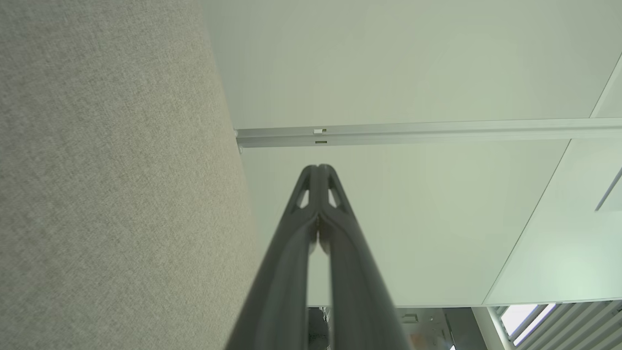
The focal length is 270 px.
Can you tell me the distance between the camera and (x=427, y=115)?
685 mm

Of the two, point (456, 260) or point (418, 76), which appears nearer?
point (418, 76)

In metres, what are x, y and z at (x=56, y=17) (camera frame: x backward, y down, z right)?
(-0.126, -0.080, -0.130)

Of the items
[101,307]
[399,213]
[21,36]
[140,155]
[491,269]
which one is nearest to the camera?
[21,36]

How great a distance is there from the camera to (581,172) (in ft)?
2.577

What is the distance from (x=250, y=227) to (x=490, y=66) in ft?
2.035

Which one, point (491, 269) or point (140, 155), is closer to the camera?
point (140, 155)

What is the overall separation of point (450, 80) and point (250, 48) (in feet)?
1.533

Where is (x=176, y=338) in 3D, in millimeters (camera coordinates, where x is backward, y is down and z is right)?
(-230, 137, -113)

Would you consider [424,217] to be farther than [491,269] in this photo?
No

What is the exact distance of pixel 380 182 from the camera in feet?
2.761

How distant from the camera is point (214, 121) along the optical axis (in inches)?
12.66

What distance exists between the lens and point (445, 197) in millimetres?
869

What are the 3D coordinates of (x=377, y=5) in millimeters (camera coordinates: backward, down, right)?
(-528, -343, 136)

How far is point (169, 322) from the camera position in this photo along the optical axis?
0.731 ft

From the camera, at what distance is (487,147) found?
751mm

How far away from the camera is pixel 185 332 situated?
0.802 ft

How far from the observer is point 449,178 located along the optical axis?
0.821m

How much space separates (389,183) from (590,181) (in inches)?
24.43

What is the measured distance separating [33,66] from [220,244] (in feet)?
0.803

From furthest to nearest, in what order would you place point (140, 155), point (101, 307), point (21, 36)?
point (140, 155) > point (101, 307) > point (21, 36)

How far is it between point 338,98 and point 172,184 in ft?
1.687

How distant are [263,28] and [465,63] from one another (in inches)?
17.89
